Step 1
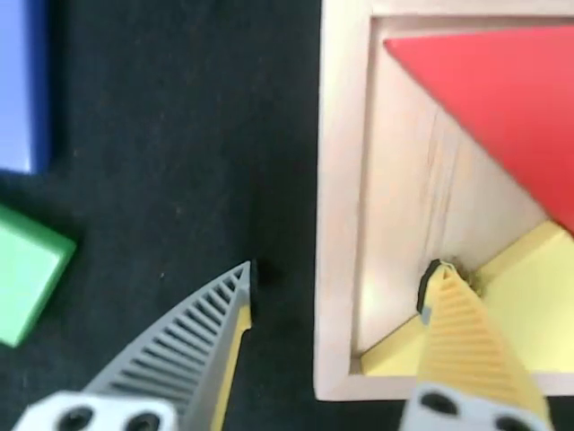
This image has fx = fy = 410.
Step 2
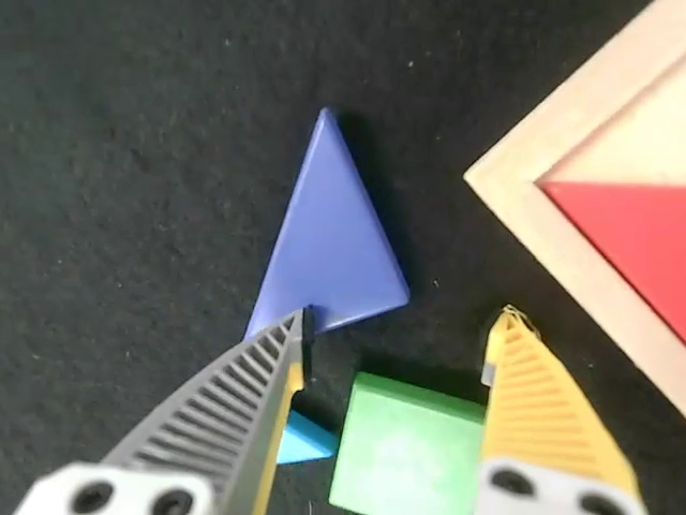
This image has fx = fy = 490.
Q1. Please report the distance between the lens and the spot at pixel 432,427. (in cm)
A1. The distance from the camera to the spot at pixel 432,427 is 11.2 cm.

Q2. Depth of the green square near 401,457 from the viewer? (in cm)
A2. The range from the camera to the green square near 401,457 is 11.5 cm.

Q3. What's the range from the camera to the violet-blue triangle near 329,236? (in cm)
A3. The violet-blue triangle near 329,236 appears at a camera distance of 10.8 cm.

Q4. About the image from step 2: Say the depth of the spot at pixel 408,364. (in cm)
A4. From the lens, the spot at pixel 408,364 is about 11.8 cm away.

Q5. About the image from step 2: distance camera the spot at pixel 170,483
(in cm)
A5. The spot at pixel 170,483 lies at roughly 7.1 cm from the camera.

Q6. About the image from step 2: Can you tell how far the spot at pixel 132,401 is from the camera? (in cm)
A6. The spot at pixel 132,401 appears at a camera distance of 13.7 cm.

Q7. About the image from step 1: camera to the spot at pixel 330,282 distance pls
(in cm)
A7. The spot at pixel 330,282 lies at roughly 11.2 cm from the camera.

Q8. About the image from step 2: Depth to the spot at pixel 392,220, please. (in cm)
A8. As far as I can tell, the spot at pixel 392,220 is 11.1 cm from the camera.

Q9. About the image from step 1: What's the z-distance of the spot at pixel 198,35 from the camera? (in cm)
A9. Measured from the camera, the spot at pixel 198,35 is 9.0 cm away.

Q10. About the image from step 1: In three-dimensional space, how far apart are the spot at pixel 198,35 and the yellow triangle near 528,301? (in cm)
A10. Measured in 3D, the distance from the spot at pixel 198,35 to the yellow triangle near 528,301 is 11.0 cm.

